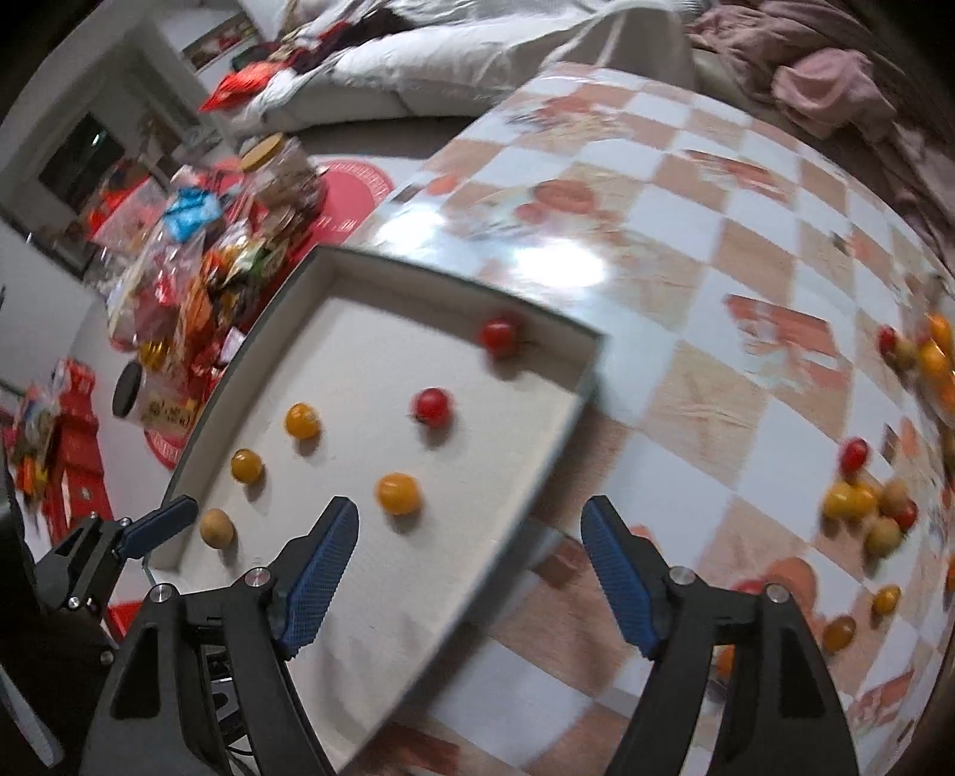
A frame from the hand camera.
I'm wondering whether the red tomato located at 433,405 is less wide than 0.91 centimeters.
no

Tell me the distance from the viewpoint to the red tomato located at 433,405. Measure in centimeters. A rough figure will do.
18 centimeters

